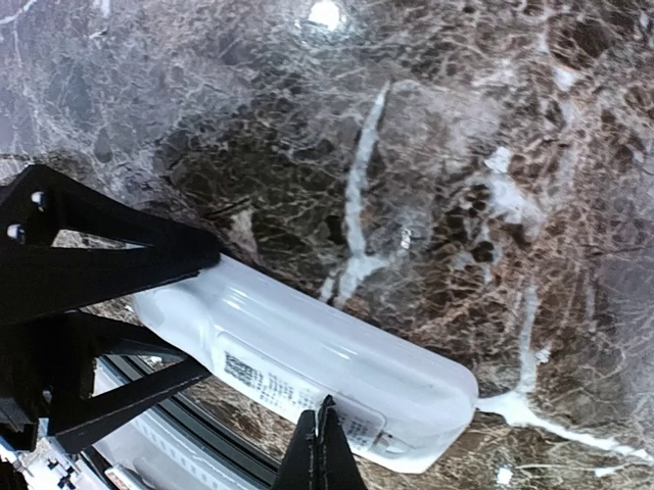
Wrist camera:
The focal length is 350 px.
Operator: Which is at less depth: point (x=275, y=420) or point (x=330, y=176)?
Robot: Going with point (x=330, y=176).
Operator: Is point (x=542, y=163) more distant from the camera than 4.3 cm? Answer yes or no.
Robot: yes
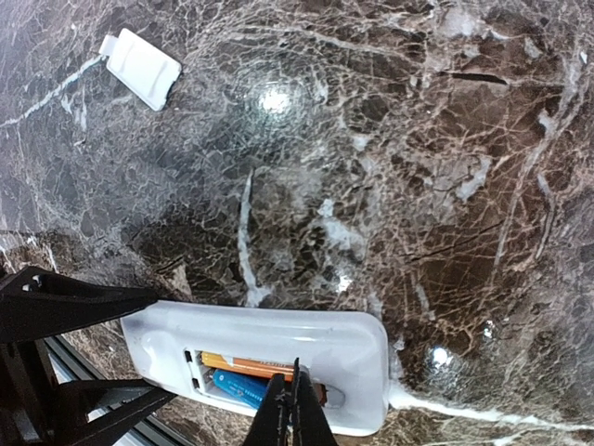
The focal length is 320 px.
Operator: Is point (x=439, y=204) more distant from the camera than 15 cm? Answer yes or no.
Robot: no
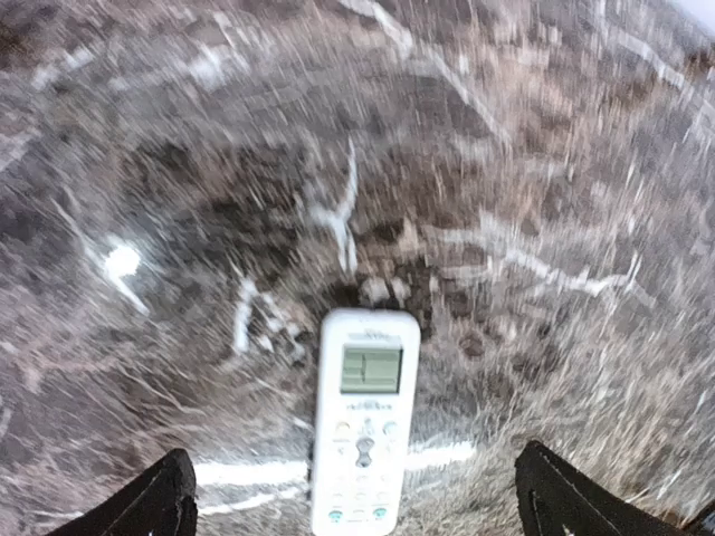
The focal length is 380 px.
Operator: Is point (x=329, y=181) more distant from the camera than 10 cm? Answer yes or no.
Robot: yes
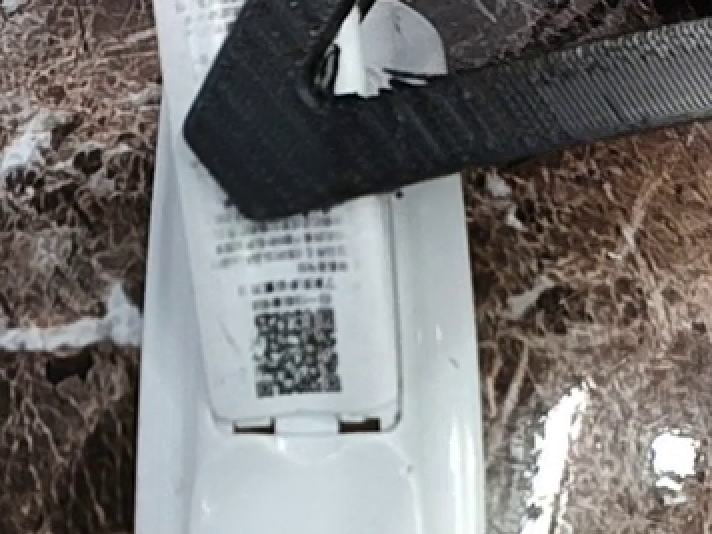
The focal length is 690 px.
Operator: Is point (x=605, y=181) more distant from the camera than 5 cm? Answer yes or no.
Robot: yes
